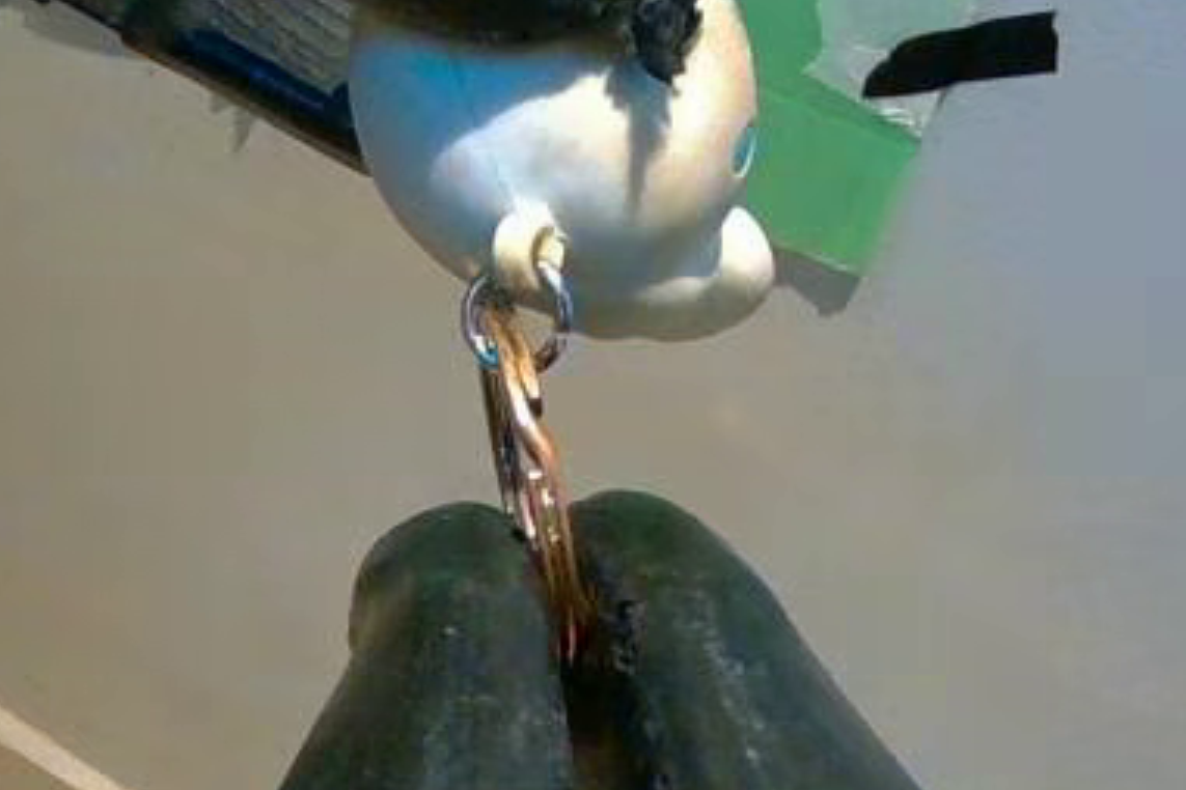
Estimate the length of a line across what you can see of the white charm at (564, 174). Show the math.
True size ~ 2.9 cm
Opposite edges: (383, 194), (754, 154)
Apparent size = sqrt((754 - 383)**2 + (194 - 154)**2) = 373 px
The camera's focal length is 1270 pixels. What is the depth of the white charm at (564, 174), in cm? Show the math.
Depth = focal length * true size / apparent size = 1270 * 2.9 / 373 = 9.9 cm
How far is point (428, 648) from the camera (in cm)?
7.1
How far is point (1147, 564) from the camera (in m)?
0.426
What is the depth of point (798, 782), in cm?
6.2
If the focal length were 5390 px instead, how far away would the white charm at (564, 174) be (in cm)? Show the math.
Depth = focal length * true size / apparent size = 5390 * 2.9 / 373 = 41.9 cm
